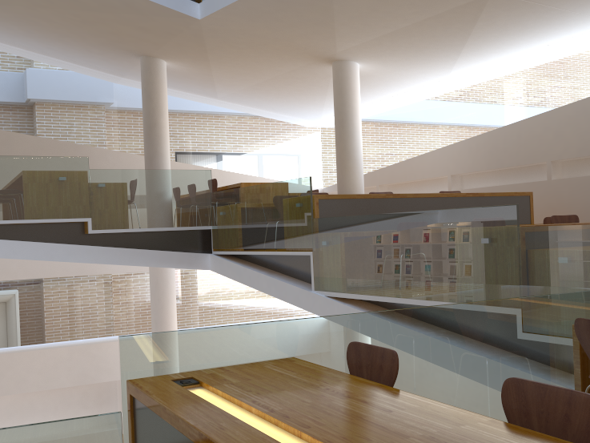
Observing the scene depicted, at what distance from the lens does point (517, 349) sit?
12.4 feet

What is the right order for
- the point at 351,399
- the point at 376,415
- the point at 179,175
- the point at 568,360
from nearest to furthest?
the point at 376,415 → the point at 351,399 → the point at 568,360 → the point at 179,175

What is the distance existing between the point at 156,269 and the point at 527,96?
6.57 meters

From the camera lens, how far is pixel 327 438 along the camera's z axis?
1.95 m

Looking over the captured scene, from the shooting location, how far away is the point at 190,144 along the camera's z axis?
14.6 m

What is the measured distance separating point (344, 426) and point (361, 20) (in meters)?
7.76

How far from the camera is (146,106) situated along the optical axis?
12.2m

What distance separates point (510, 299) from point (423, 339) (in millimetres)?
578

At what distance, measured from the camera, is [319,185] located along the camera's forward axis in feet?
52.1

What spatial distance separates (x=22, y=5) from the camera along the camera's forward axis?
1068 centimetres

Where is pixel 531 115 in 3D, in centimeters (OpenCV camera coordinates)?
(343, -153, 1015)

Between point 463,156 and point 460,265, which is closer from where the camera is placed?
point 460,265

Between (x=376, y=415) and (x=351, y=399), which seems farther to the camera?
(x=351, y=399)

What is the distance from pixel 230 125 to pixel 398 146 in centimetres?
377

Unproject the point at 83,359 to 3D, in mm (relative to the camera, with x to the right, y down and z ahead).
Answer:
(-3890, 2543, 13306)

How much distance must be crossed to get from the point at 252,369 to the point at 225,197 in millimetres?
6479

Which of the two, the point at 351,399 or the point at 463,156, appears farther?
the point at 463,156

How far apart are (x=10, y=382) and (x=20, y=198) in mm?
5366

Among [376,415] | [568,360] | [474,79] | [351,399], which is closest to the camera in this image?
[376,415]

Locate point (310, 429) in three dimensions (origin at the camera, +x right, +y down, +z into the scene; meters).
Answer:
(0.04, 0.60, 2.05)

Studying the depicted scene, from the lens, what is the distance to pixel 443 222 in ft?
19.0

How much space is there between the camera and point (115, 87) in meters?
14.0

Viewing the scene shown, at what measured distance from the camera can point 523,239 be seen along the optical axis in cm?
509
